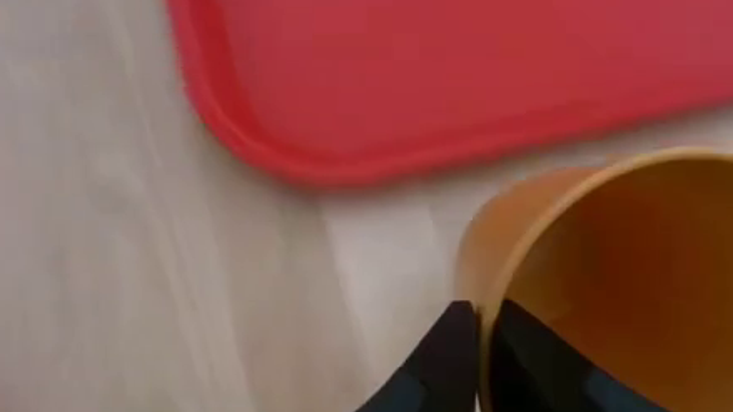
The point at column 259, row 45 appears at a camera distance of 26.6 cm.
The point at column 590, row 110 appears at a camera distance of 24.3 cm.
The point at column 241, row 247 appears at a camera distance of 23.8 cm.
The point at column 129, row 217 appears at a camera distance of 24.0 cm.
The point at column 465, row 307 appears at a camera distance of 9.9 cm.
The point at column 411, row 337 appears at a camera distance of 22.9 cm.
